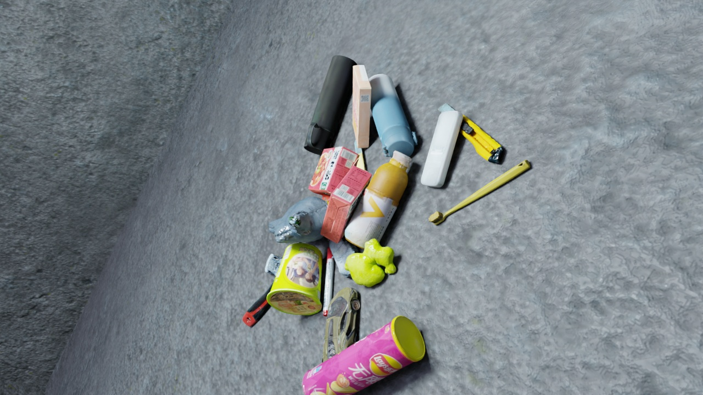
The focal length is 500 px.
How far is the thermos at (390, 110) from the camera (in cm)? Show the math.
Edges: (380, 73), (407, 155)
True size parallel to the image plane ≈ 17.4 cm
Size in pixels = √((407 - 380)² + (155 - 73)²) = 86 px
Distance from the camera = focal length × true size / size in pixels = 500 × 17.4 / 86 = 101.2 cm
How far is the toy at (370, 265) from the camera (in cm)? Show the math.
Edges: (351, 277), (393, 250)
True size parallel to the image plane ≈ 9.0 cm
Size in pixels = √((393 - 351)² + (277 - 250)²) = 50 px
Distance from the camera = focal length × true size / size in pixels = 500 × 9.0 / 50 = 90.0 cm
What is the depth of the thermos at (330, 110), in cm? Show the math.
Edges: (347, 57), (315, 153)
True size parallel to the image plane ≈ 24.9 cm
Size in pixels = √((347 - 315)² + (153 - 57)²) = 101 px
Distance from the camera = focal length × true size / size in pixels = 500 × 24.9 / 101 = 123.3 cm
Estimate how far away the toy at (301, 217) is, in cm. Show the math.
Edges: (269, 223), (323, 223)
True size parallel to the image plane ≈ 11.4 cm
Size in pixels = 323 - 269 = 54 px
Distance from the camera = focal length × true size / size in pixels = 500 × 11.4 / 54 = 105.6 cm
